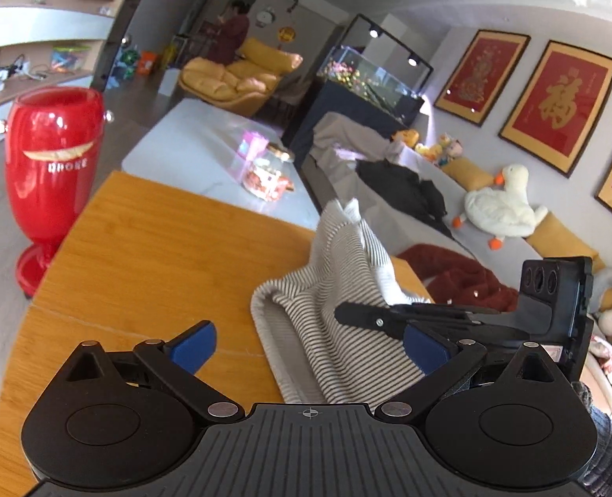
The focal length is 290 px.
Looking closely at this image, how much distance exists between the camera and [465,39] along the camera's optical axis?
2.139m

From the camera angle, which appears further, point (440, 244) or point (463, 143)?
point (463, 143)

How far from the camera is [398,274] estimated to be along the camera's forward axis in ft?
1.854

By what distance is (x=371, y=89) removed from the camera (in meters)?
2.468

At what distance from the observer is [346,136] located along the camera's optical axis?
2.310 m

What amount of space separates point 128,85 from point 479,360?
12.800 ft

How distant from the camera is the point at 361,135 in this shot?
7.777 feet

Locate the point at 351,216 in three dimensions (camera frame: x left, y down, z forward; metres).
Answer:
(-0.061, -0.044, 0.395)

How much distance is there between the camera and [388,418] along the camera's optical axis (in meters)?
0.058

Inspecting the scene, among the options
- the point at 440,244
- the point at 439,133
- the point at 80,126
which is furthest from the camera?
the point at 439,133

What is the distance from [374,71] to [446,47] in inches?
41.99

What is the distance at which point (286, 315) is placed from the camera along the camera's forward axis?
12.08 inches

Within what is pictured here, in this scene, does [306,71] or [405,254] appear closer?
[405,254]

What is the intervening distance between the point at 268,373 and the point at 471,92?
108.58 inches

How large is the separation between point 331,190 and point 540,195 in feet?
4.586

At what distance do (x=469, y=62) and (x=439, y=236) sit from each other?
6.746 feet

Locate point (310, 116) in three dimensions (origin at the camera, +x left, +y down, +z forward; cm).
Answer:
(-3.9, -115.0, 238.6)

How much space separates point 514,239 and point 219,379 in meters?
1.658

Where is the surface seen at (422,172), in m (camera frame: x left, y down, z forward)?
(-0.903, -0.594, 2.107)

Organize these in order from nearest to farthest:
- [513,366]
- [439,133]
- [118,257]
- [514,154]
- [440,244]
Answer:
[513,366]
[118,257]
[440,244]
[514,154]
[439,133]

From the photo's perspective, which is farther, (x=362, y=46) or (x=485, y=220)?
(x=362, y=46)

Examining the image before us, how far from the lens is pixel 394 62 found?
10.643 feet

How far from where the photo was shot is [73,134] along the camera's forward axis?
424 millimetres
